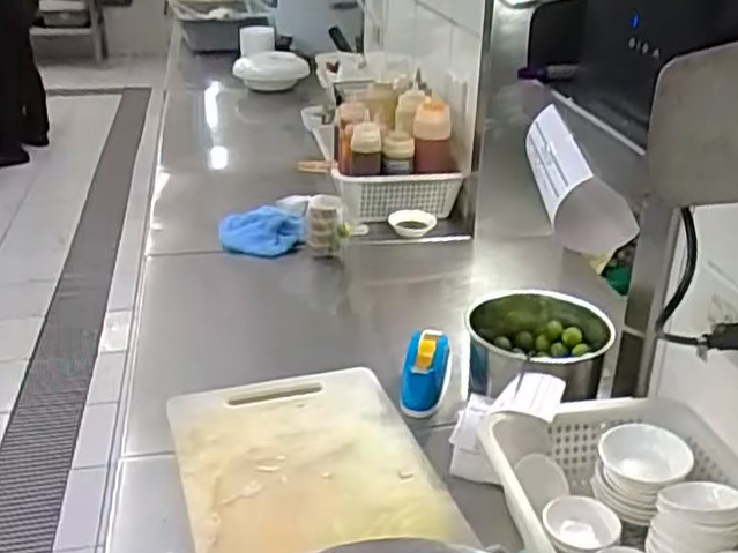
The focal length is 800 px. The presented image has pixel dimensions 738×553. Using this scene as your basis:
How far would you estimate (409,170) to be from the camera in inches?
57.29

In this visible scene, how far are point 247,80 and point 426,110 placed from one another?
1016 millimetres

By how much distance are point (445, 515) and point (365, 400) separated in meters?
0.203

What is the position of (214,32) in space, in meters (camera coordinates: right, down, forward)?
(-0.505, -0.796, 2.617)

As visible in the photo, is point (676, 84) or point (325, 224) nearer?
point (676, 84)

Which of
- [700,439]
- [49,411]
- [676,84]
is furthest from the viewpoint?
[49,411]

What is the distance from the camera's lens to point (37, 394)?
2396mm

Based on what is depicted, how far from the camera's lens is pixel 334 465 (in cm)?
87.2

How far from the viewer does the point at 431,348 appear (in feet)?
3.284

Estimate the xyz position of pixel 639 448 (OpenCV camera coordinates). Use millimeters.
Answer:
(276, 176, 810)

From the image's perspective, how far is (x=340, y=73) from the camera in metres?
2.187

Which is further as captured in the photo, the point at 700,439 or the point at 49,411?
the point at 49,411

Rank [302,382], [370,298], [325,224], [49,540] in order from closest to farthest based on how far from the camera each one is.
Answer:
[302,382]
[325,224]
[370,298]
[49,540]

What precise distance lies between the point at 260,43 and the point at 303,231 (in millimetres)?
1082

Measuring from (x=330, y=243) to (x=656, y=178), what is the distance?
97.6cm

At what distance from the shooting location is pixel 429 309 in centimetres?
154.1

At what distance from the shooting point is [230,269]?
1.408m

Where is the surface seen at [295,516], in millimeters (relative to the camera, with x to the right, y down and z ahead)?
(-72, 234, 785)

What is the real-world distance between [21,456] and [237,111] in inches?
47.36

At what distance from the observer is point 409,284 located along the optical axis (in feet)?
4.980

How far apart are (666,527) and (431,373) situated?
330mm

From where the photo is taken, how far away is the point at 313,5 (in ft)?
8.960

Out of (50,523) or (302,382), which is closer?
(302,382)
